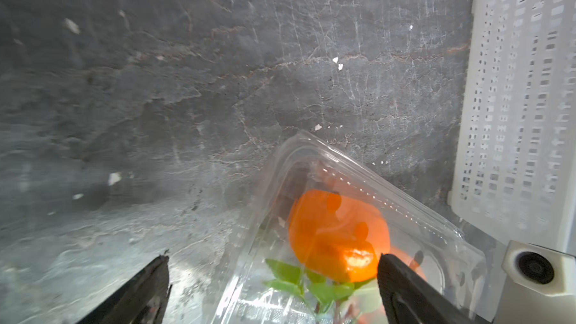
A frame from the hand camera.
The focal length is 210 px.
Pushed sideways the short way to the frame's border, which border does the white basket seen at (514, 193) hit, left or right? Answer: right
The white basket seen at (514, 193) should sit in the middle of the final image. Trimming is not allowed, only adding canvas: which side, right or left? Answer: right
